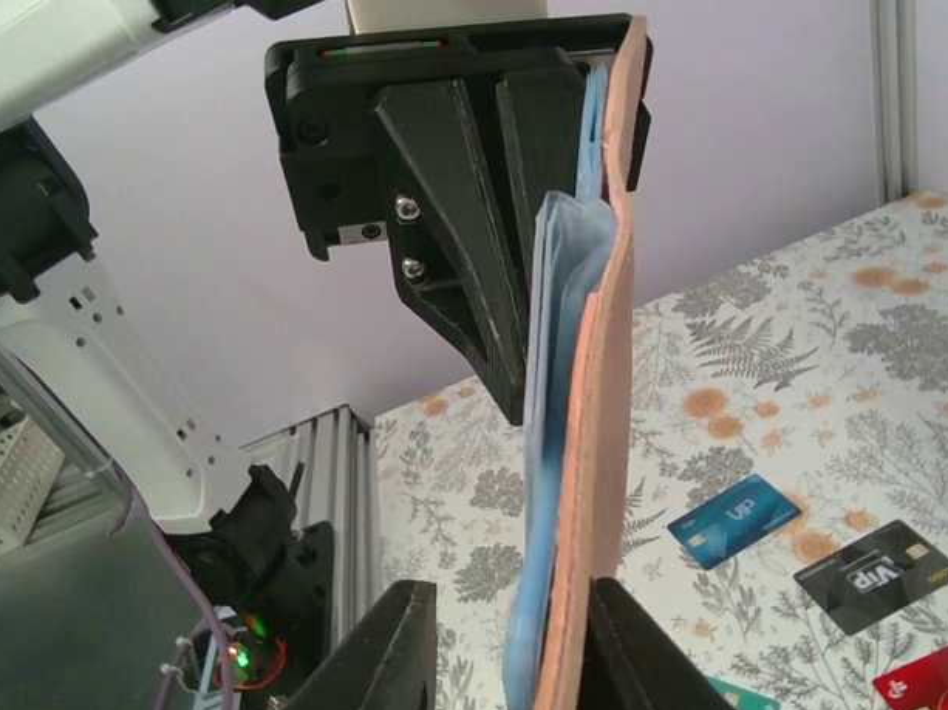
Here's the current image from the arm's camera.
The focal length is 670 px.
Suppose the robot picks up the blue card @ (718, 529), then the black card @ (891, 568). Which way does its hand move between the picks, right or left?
Right
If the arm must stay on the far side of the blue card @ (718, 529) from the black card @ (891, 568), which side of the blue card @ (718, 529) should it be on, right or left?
Left
